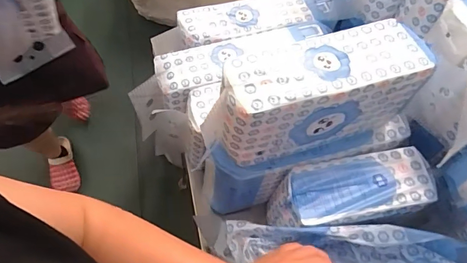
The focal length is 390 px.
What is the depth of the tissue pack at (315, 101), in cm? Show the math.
Edge pixels: (223, 117), (434, 56)
Physical size ≈ 31.0 cm
Apparent size = √((434 − 223)² + (117 − 56)²) = 220 px
Distance from the camera = focal length × physical size ÷ apparent size = 390 × 31.0 ÷ 220 = 55.0 cm
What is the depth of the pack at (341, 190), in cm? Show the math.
Edge pixels: (267, 206), (433, 175)
Physical size ≈ 27.0 cm
Apparent size = √((433 − 267)² + (206 − 175)²) = 169 px
Distance from the camera = focal length × physical size ÷ apparent size = 390 × 27.0 ÷ 169 = 62.3 cm
